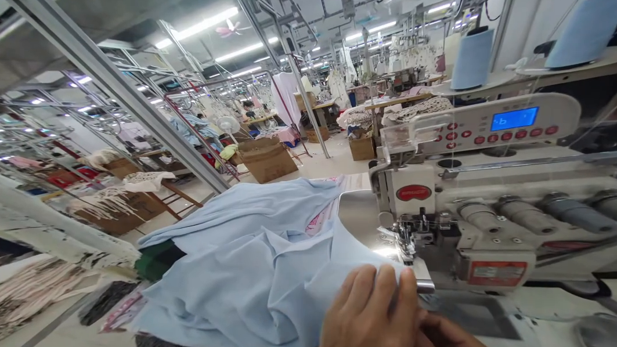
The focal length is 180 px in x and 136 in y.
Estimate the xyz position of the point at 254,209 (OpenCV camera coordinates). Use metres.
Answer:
(-0.136, 0.121, 0.470)

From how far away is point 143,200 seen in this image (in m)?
2.114

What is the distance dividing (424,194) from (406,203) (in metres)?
0.021

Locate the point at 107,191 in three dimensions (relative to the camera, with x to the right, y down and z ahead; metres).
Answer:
(-2.173, 0.274, 2.125)

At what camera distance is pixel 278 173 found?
7.477ft

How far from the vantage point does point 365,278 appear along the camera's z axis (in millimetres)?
169

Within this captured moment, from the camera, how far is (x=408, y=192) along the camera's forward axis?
0.181 metres

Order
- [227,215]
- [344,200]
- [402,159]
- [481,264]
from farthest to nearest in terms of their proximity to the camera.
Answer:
[227,215] > [344,200] > [481,264] > [402,159]

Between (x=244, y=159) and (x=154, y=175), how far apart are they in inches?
30.93

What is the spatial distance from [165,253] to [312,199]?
376mm

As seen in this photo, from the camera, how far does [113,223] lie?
2165mm

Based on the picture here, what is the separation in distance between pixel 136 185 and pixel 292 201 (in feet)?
5.588

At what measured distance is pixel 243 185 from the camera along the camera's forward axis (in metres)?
0.656

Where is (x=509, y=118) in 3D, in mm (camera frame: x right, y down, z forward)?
(222, -80, 190)

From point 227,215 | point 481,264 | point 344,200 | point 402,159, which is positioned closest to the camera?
point 402,159

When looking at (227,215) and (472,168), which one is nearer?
(472,168)

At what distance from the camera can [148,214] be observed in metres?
2.269

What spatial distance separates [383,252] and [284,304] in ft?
0.583

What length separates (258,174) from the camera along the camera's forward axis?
2.235 m

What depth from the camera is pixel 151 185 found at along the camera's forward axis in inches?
61.24

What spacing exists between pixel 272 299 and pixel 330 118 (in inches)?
162.41

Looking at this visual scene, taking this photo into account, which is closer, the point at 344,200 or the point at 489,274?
the point at 489,274

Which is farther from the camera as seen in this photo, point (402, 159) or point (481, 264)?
point (481, 264)
